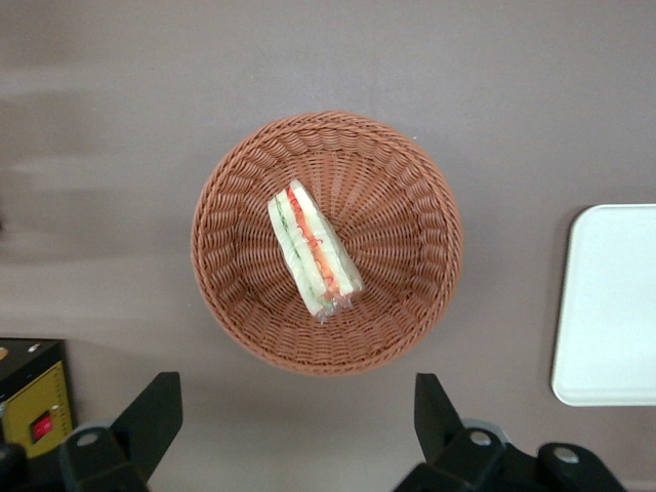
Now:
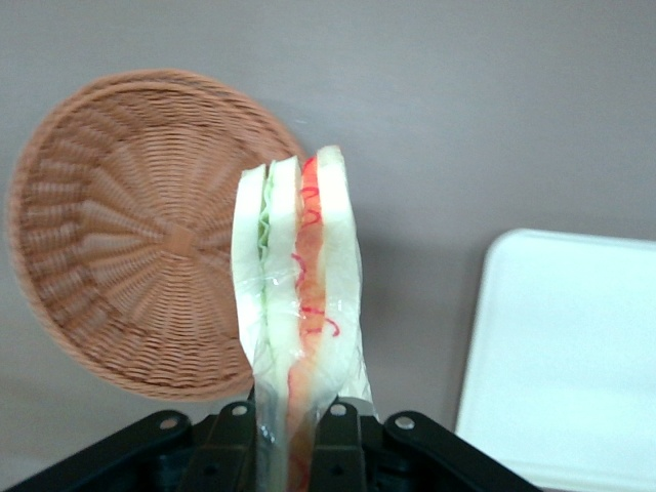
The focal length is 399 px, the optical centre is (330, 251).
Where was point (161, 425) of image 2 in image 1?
on the gripper
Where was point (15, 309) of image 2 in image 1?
[180, 319]
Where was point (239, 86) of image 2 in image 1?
[361, 114]
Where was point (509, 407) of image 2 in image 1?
[595, 346]
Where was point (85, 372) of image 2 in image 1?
[242, 365]
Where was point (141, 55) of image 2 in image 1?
[278, 97]
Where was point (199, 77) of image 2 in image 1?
[350, 115]
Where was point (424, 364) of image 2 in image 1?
[524, 320]
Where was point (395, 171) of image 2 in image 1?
[492, 169]
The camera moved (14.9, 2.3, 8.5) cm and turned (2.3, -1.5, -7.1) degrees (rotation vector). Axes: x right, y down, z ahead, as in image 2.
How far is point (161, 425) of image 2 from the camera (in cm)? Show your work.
Same point in image 1: it moves with the camera, so can't triangulate
Estimated depth ≈ 10.6 cm
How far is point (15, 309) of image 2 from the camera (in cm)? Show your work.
Same point in image 1: (180, 319)
Lens distortion: small
With the camera's turn undone = (180, 319) rotated by (-2.3, 1.5, 7.1) degrees = (183, 316)
Parallax in x = 183 - 15 = 168 px
Pixels from centre = 183 - 330 = -147 px
Depth = (focal length × move right - pixels from centre × move ahead) / parallax = (399 × 14.9 - (-147) × 8.5) / 168 = (5945.1 - (-1249.5)) / 168 = 7194.6 / 168 = 42.8 cm
